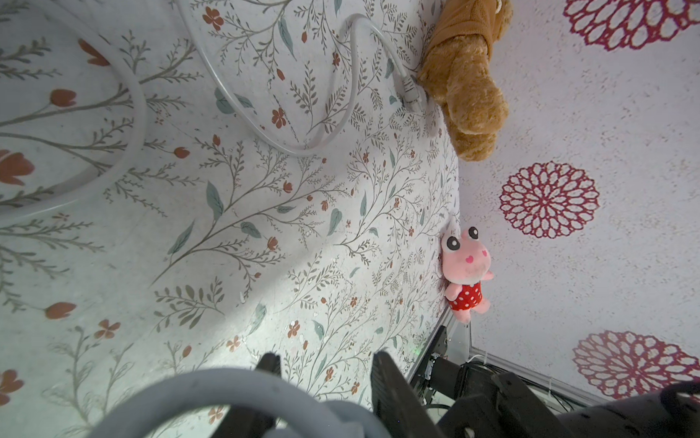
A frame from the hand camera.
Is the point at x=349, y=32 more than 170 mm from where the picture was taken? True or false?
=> True.
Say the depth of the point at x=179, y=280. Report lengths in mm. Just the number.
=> 175
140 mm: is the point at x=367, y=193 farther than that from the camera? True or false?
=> True.
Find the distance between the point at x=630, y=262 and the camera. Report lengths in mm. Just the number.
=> 569
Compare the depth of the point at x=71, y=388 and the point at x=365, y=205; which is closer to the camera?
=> point at x=71, y=388
